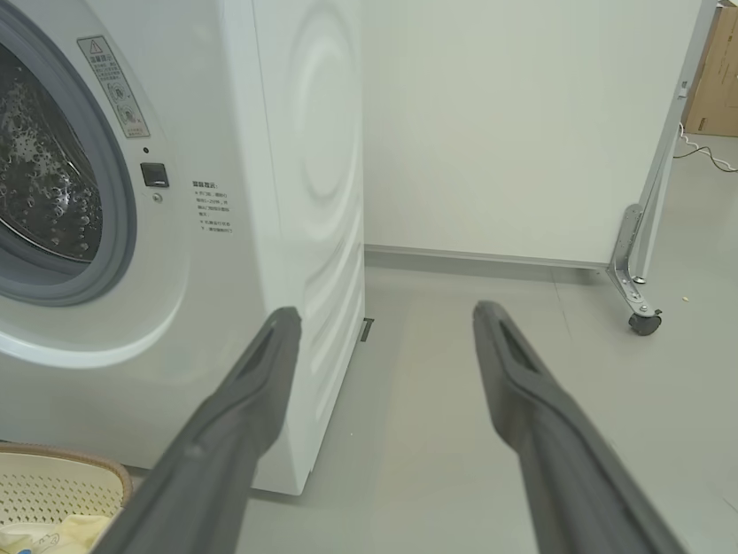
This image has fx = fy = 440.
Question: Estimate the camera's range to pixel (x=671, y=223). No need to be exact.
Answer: 53 inches

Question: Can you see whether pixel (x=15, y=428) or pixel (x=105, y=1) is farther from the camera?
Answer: Pixel (x=15, y=428)

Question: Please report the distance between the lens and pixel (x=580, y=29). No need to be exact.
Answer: 31 inches

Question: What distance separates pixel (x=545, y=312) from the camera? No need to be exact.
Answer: 39 inches

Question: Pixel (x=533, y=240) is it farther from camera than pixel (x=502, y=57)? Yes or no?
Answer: Yes

